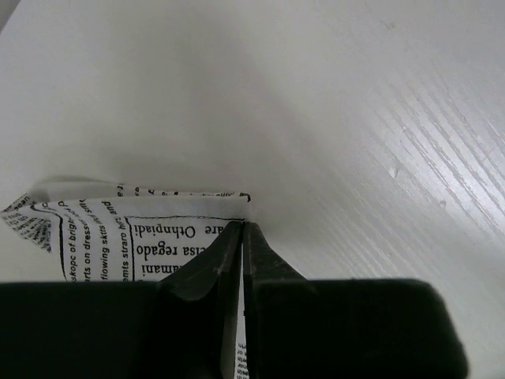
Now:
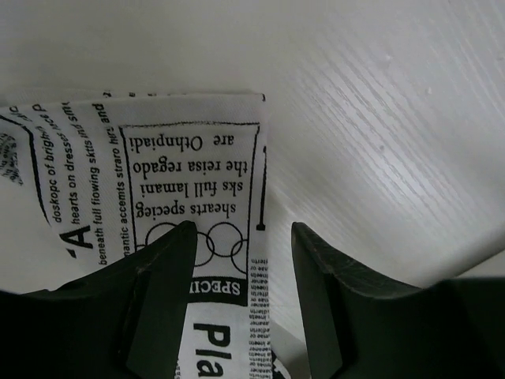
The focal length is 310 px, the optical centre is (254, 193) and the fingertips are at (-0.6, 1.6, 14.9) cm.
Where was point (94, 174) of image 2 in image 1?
[105, 253]
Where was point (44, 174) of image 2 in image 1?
[67, 251]
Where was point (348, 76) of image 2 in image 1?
[352, 182]
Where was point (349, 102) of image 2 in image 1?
[350, 204]
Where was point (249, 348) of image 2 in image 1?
out of view
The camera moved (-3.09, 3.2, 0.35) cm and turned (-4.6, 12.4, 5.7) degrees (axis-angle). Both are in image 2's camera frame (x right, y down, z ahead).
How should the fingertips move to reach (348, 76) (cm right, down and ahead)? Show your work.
In image 1: (352, 182)
Lens distortion: small
With the camera's turn undone = (352, 182) rotated by (4.6, -12.4, -5.7) degrees = (280, 152)
Parallax in y = 152 - 76 = 76 px
Pixels from centre = 152 - 193 = -41 px
Depth = (focal length * move down - pixels from centre * move ahead) / parallax = (310 * 3.2 - (-41) * 0.35) / 76 = (992 - (-14.35)) / 76 = 1006.35 / 76 = 13.2 cm
Right of the camera = (x - centre x) * depth / focal length = (348 - 254) * 13.2 / 310 = 4.0 cm
Down from the camera = (y - centre y) * depth / focal length = (76 - 193) * 13.2 / 310 = -5.0 cm
From the fingertips = (right, down, depth) - fingertips = (4.0, -5.0, 13.2) - (-0.6, 1.6, 14.9) = (4.6, -6.6, -1.7) cm
Is that point where the fingertips would close? no
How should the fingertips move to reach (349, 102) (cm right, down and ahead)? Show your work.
In image 1: (350, 204)
Lens distortion: small
With the camera's turn undone = (350, 204) rotated by (4.6, -12.4, -5.7) degrees = (280, 173)
Parallax in y = 173 - 102 = 71 px
Pixels from centre = 173 - 193 = -20 px
Depth = (focal length * move down - pixels from centre * move ahead) / parallax = (310 * 3.2 - (-20) * 0.35) / 71 = (992 - (-7)) / 71 = 999 / 71 = 14.1 cm
Right of the camera = (x - centre x) * depth / focal length = (349 - 254) * 14.1 / 310 = 4.3 cm
Down from the camera = (y - centre y) * depth / focal length = (102 - 193) * 14.1 / 310 = -4.1 cm
From the fingertips = (right, down, depth) - fingertips = (4.3, -4.1, 14.1) - (-0.6, 1.6, 14.9) = (4.9, -5.7, -0.8) cm
Is that point where the fingertips would close? no
